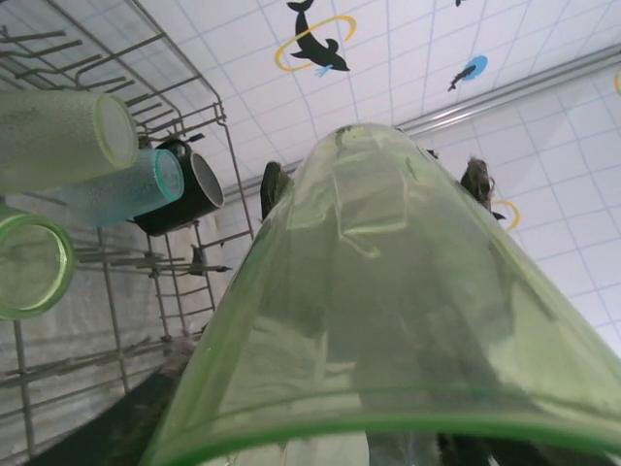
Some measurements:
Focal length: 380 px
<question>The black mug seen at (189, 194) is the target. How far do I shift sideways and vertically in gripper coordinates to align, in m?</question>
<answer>In the gripper frame, pointing the fingers straight at the black mug seen at (189, 194) calls for a shift of 0.145 metres to the left and 0.092 metres down.</answer>
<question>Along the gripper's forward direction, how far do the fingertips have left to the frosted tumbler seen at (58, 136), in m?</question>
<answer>I'd say 0.189 metres.</answer>
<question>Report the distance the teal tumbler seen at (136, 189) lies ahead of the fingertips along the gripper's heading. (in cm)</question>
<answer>Estimated 27.4 centimetres.</answer>
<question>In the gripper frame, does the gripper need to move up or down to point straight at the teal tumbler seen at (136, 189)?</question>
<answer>For pointing at the teal tumbler seen at (136, 189), the required vertical shift in the gripper's own frame is down.</answer>
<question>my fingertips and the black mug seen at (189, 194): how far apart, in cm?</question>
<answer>About 39.1 centimetres from the black mug seen at (189, 194).</answer>
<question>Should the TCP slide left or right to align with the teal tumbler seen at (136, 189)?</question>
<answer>Left, that's it.</answer>
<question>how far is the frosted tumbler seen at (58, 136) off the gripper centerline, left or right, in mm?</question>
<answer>Roughly 173 millimetres to the left for the frosted tumbler seen at (58, 136).</answer>
